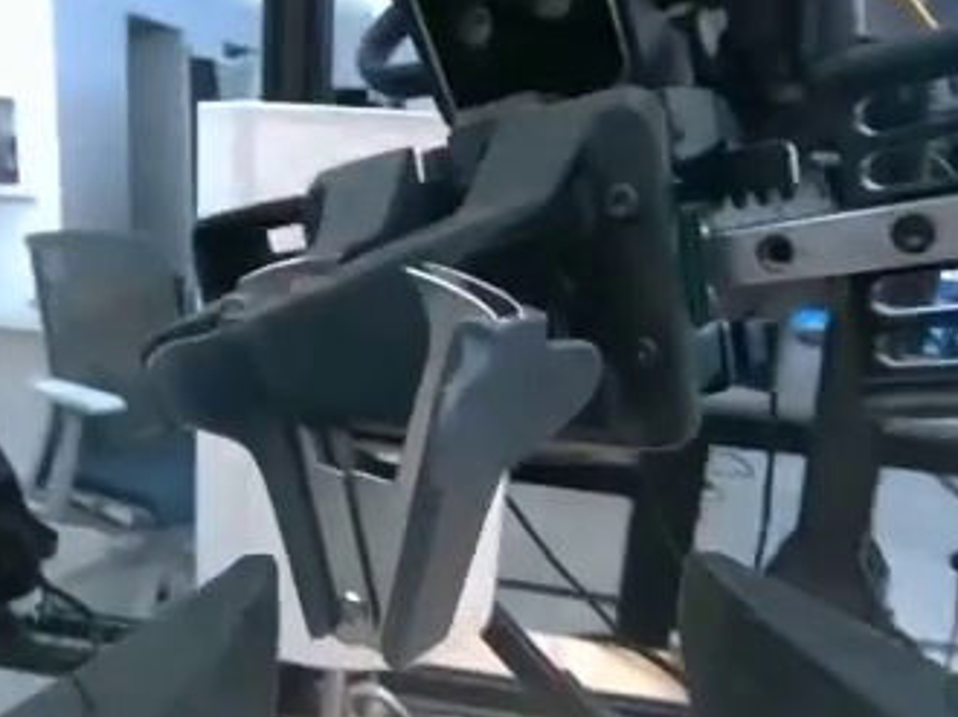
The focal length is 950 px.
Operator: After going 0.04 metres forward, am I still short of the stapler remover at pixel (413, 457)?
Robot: no
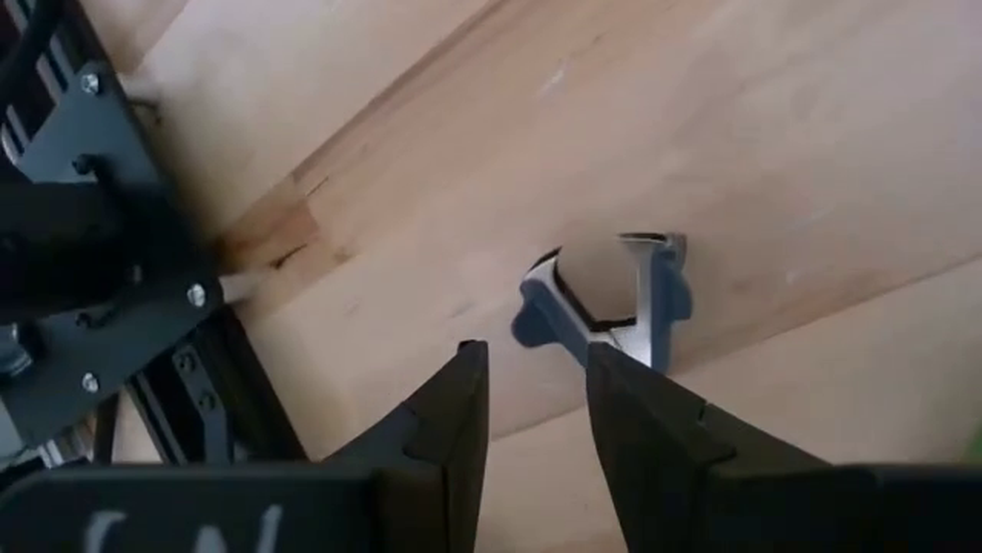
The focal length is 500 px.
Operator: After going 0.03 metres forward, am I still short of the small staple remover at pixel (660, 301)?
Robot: yes
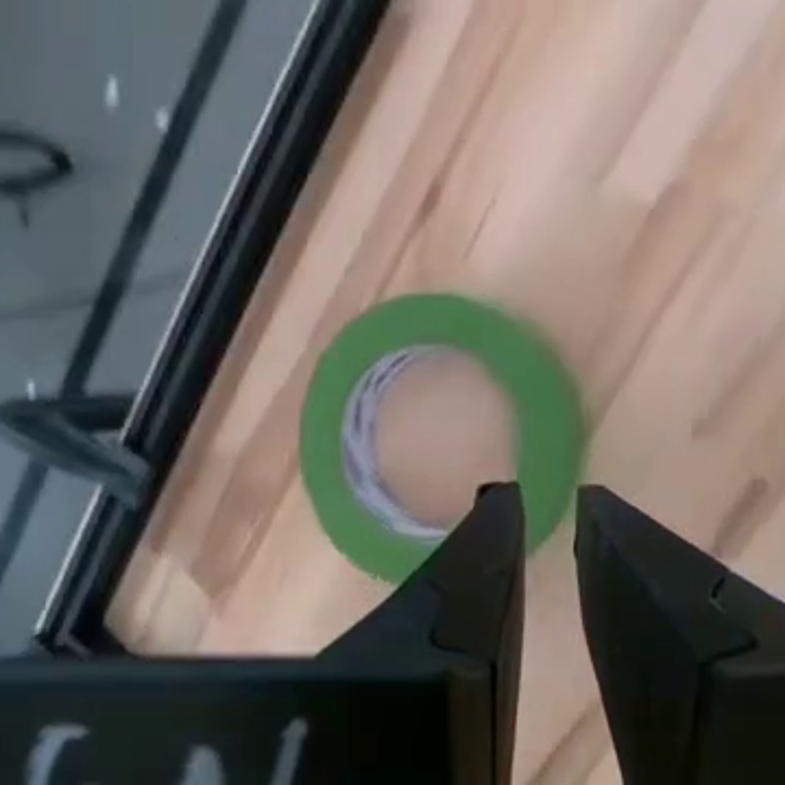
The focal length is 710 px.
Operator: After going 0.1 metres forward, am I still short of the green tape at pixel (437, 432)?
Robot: yes
